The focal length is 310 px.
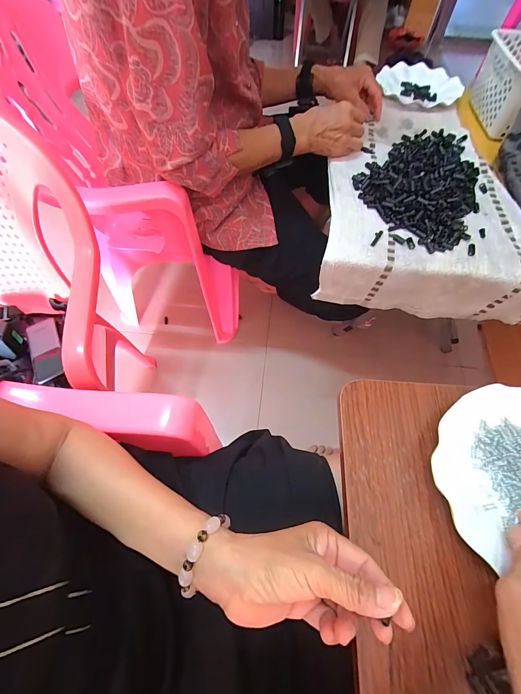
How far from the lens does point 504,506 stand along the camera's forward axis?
0.285 metres

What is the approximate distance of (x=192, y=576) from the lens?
236mm

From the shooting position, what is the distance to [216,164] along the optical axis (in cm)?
48.0

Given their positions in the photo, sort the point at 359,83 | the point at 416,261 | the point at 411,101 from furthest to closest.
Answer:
the point at 411,101, the point at 359,83, the point at 416,261

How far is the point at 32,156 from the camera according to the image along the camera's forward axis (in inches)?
16.18

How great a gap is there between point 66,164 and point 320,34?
1527mm

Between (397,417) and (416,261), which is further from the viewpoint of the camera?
(416,261)

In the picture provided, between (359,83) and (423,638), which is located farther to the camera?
(359,83)

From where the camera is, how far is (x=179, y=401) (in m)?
0.357

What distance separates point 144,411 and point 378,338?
78.4 centimetres

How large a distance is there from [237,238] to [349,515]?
506mm

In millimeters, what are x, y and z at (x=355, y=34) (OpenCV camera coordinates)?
(435, -1426, 1423)

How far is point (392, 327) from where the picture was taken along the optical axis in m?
0.924

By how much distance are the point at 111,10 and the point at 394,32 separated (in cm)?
178.3

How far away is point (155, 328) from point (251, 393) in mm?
348

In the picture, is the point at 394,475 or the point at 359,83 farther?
the point at 359,83

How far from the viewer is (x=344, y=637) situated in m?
0.213

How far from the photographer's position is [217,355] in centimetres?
92.9

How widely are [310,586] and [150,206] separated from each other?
21.64 inches

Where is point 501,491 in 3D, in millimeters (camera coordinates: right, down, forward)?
(225, 136, 291)

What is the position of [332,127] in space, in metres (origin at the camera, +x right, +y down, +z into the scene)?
(0.121, -0.370, 0.525)

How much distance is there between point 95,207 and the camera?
52.5 cm

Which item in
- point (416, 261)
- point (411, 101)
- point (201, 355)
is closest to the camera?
point (416, 261)
